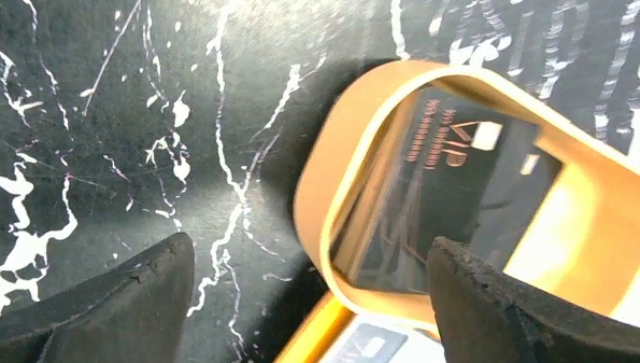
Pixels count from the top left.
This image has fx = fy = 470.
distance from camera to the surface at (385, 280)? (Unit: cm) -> 19.9 cm
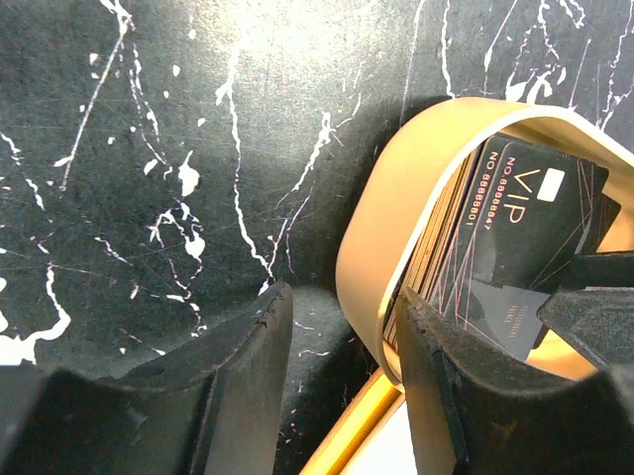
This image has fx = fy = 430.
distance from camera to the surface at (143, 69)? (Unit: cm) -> 11.7 cm
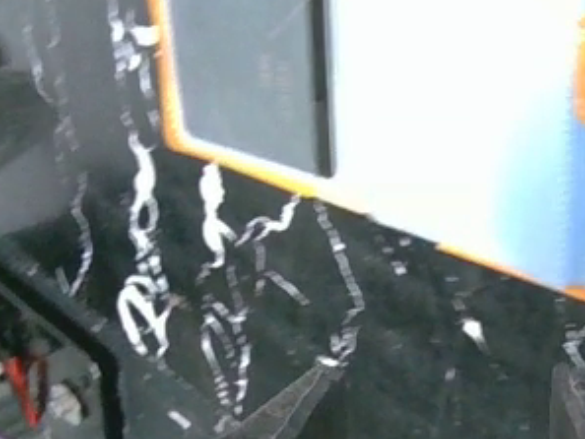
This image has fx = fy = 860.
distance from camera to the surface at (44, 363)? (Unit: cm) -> 39.7 cm
